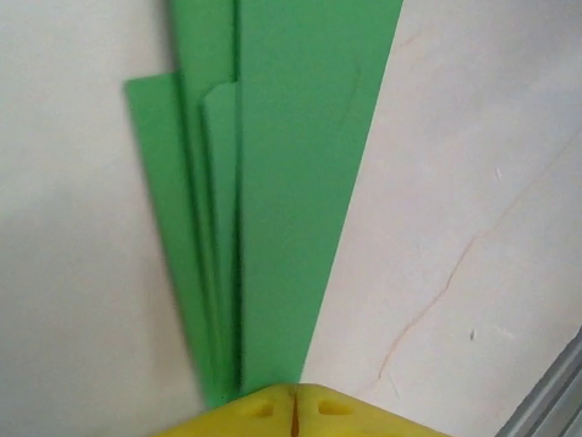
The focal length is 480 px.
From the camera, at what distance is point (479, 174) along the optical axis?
0.132 meters

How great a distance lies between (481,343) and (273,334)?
3.54 inches

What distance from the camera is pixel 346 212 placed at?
0.101 meters

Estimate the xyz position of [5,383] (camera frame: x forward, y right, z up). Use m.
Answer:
(0.066, -0.040, -0.023)

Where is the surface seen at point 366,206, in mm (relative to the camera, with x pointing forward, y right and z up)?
(105, 16, 3)

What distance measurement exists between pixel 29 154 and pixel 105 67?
0.051ft

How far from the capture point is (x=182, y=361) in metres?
0.084

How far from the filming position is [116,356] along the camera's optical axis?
2.99 inches

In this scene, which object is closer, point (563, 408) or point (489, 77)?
point (489, 77)

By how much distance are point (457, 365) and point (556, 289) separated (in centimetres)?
6.5

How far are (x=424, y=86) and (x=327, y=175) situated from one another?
0.036 meters

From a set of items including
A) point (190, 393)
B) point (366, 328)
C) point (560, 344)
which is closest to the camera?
point (190, 393)

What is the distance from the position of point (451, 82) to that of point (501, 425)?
0.133 m

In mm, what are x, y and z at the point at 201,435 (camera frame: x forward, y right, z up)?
(71, -13, -32)

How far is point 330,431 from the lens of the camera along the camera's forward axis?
0.071 metres

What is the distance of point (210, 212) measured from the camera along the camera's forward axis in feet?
0.259

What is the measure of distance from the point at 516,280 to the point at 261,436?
120 millimetres

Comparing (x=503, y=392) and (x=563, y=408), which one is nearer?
(x=503, y=392)

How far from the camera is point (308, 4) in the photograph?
8.1 cm

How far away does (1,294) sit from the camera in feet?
0.209

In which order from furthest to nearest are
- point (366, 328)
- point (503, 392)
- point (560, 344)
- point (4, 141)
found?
point (560, 344) > point (503, 392) > point (366, 328) > point (4, 141)

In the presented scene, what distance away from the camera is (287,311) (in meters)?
0.094

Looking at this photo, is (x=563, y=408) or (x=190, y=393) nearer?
(x=190, y=393)
